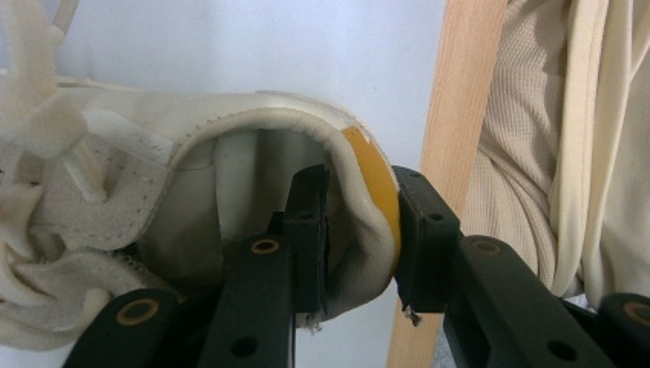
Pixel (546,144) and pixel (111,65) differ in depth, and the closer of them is pixel (111,65).
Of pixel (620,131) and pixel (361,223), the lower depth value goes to pixel (361,223).
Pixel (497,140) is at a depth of 22.0 centimetres.
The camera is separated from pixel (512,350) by 4.8 centimetres.
